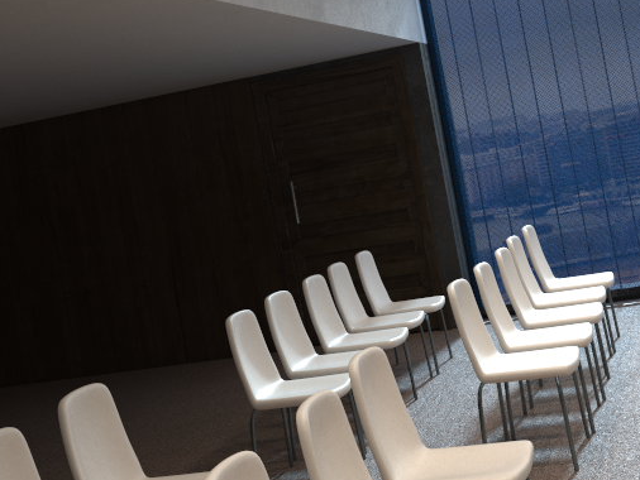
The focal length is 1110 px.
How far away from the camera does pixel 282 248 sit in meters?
9.92

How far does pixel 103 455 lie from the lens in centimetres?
448

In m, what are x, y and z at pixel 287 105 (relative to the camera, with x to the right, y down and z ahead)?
(-0.29, -1.20, 9.81)

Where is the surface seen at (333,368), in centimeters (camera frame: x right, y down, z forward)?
(8, 70, 622)

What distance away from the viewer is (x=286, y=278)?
392 inches

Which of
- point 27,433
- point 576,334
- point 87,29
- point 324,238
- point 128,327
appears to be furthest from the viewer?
point 128,327

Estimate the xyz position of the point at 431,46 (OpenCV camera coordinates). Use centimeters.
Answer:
(97, -169, 949)

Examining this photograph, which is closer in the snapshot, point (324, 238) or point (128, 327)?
point (324, 238)

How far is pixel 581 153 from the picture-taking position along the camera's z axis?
9223 millimetres

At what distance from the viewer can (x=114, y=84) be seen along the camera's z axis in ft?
27.6

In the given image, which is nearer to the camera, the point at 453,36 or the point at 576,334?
the point at 576,334

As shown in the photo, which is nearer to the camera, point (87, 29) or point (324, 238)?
point (87, 29)

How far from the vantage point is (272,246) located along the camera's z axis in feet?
32.6

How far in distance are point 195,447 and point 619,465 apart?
9.38ft

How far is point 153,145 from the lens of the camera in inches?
401

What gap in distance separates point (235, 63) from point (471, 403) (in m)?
3.26

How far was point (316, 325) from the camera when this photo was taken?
6879mm

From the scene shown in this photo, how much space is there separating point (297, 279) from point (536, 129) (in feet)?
8.15

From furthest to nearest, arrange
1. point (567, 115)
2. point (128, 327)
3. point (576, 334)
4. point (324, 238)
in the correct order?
point (128, 327)
point (324, 238)
point (567, 115)
point (576, 334)

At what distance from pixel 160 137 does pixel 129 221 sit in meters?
0.85

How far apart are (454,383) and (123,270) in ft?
13.4

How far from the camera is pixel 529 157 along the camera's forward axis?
936cm

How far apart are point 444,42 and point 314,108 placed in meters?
1.28
